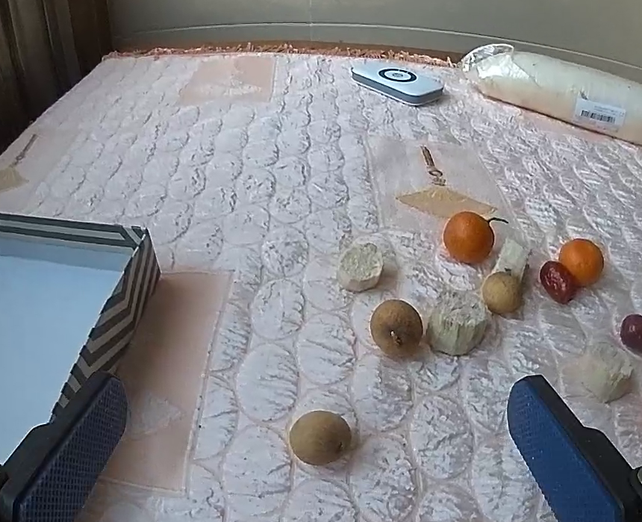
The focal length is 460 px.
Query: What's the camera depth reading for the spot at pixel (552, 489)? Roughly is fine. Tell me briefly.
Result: Depth: 81 millimeters.
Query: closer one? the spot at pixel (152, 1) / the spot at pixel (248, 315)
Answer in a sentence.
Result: Pretty sure it's the spot at pixel (248, 315).
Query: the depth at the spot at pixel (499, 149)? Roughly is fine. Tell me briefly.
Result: 401 millimeters, roughly.
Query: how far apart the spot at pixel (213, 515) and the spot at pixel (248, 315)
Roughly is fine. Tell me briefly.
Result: Around 112 millimeters, point to point.
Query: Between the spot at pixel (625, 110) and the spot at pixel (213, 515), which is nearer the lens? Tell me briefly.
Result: the spot at pixel (213, 515)
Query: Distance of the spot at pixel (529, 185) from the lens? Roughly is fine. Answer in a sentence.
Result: I'd estimate 357 millimeters.
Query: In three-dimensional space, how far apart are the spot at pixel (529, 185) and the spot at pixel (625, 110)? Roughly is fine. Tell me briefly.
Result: approx 194 millimeters
